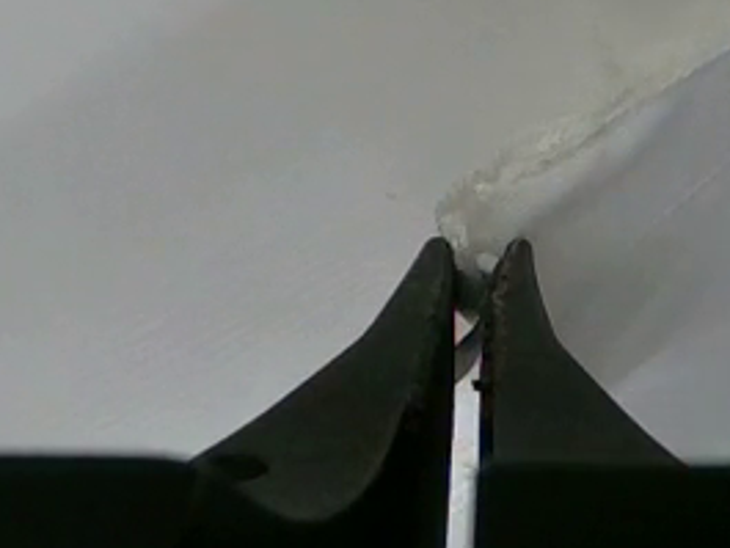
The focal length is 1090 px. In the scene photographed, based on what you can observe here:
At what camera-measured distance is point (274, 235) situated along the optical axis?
0.514 metres

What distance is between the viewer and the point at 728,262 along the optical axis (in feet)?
1.535

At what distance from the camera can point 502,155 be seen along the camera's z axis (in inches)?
19.72

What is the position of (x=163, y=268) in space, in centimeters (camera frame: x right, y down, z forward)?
(-9.1, -0.4, 52.0)

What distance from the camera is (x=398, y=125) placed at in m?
0.512

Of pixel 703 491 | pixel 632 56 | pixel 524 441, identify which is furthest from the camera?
pixel 632 56

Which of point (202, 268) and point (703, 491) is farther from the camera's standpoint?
point (202, 268)

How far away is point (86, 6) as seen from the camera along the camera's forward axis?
0.546 meters

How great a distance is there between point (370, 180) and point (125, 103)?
126 mm

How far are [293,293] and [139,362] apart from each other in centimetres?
7.5

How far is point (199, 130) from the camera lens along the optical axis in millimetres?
527

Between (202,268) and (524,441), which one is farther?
(202,268)

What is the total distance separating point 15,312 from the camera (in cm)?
52.8

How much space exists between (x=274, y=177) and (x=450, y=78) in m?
0.095

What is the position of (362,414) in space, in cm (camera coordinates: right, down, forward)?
(0.0, 1.1, 9.0)

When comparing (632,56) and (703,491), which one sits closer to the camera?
(703,491)

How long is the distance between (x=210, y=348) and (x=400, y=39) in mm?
168

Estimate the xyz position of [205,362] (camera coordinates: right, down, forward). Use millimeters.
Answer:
(-70, 38, 510)

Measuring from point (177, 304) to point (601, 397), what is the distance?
17.21 inches

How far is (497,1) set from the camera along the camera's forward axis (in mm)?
513

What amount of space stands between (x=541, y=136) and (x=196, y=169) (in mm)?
163

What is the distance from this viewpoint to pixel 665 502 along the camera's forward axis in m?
0.034

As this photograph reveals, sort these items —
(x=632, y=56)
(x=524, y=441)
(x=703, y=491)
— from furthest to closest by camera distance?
(x=632, y=56), (x=524, y=441), (x=703, y=491)
